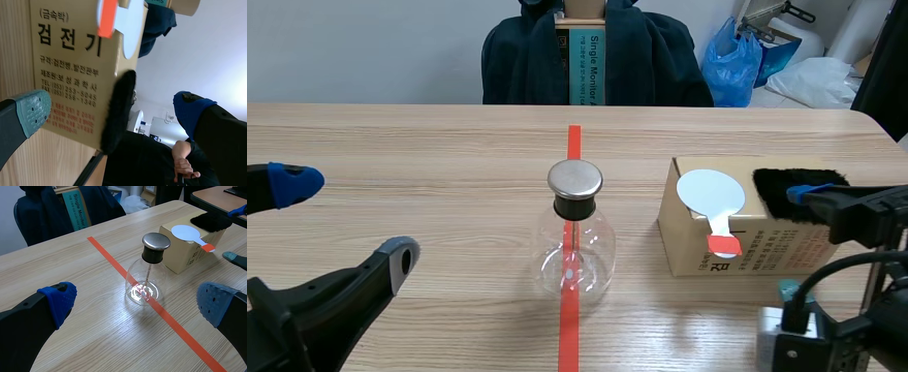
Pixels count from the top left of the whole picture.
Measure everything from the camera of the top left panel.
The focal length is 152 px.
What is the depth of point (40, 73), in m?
0.169
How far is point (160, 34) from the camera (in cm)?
55.8
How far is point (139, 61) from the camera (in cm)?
167.0
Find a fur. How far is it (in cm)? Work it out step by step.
Pixel: (120, 112)
Edges: (108, 154), (128, 70)
Size in the image = sqrt((128 - 108)^2 + (154 - 70)^2) = 86 px
Actual size ≈ 10.1 cm
Depth = focal length * actual size / size in the image = 152 * 10.1 / 86 = 17.9 cm
